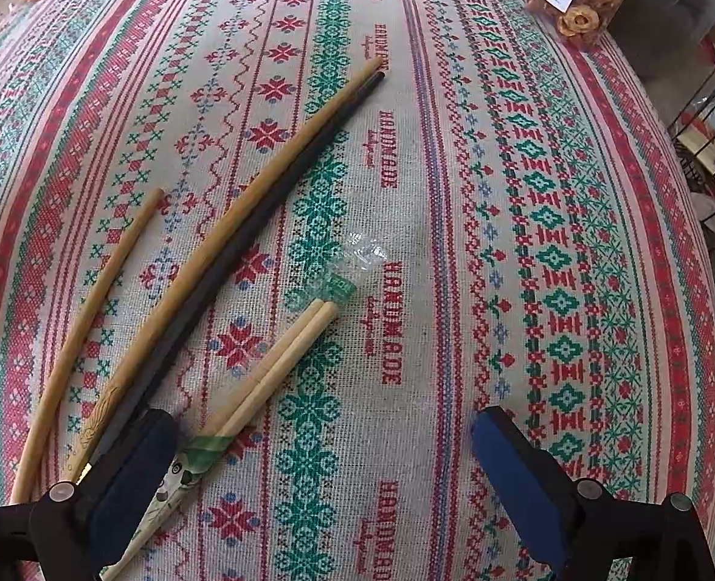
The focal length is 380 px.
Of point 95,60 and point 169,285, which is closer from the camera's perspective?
point 169,285

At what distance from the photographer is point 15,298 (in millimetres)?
109

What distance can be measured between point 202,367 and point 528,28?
10.42 inches

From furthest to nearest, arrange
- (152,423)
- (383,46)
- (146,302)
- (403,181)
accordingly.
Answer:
(383,46)
(403,181)
(146,302)
(152,423)

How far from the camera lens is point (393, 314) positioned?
0.120m

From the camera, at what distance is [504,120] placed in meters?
0.152

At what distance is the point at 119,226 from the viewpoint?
0.121 meters

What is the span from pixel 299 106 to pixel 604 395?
6.64 inches

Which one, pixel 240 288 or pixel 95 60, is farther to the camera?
pixel 95 60

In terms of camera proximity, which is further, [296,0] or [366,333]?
[296,0]

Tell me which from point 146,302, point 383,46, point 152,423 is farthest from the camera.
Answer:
point 383,46

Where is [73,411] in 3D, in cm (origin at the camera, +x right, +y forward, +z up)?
(-10.0, 10.0, -4.3)

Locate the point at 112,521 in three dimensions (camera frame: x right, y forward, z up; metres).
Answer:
(-0.054, 0.059, -0.052)

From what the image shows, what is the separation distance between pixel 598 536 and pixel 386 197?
122 mm

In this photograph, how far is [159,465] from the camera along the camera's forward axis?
0.284 ft

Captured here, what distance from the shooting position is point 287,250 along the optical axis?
123 mm

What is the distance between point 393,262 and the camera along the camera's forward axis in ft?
0.408

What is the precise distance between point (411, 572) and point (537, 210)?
141mm

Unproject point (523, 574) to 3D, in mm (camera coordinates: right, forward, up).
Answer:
(62, 95, -99)

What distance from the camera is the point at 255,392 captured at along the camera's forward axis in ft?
0.348

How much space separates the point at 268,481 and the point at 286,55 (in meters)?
0.180

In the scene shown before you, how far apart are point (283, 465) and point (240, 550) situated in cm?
3.4

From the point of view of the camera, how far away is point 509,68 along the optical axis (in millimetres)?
165
